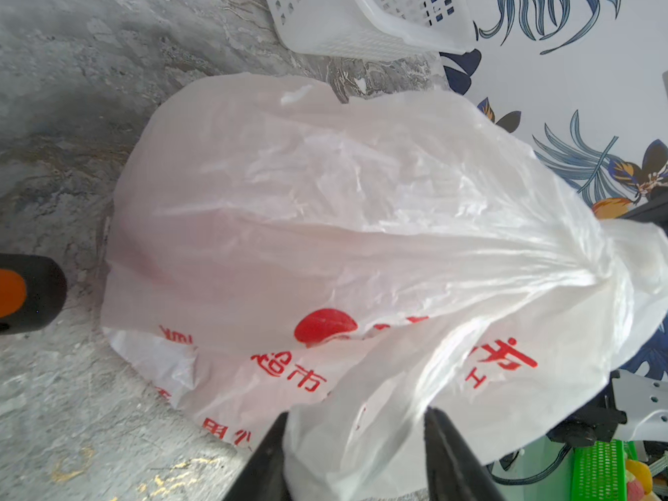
How much reach is still needed along the approach axis to get level with the plastic bag at (357, 260), in metres?
Answer: Roughly 0.029 m ahead of the tips.
Determine whether the gripper is lined up with the plastic bag at (357, 260) to a tolerance of 0.016 m.
Answer: No.
